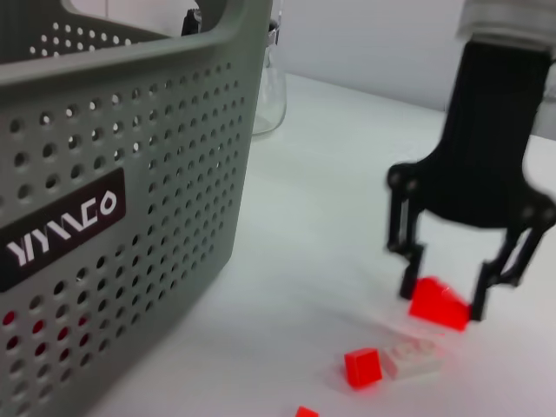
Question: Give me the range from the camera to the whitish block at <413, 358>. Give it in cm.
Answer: 28.6 centimeters.

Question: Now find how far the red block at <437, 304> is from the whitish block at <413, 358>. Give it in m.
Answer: 0.040 meters.

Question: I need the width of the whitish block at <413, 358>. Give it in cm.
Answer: 1.8 centimeters.

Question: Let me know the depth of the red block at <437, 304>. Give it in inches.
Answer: 12.2 inches.

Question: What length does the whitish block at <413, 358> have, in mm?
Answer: 33 millimeters.

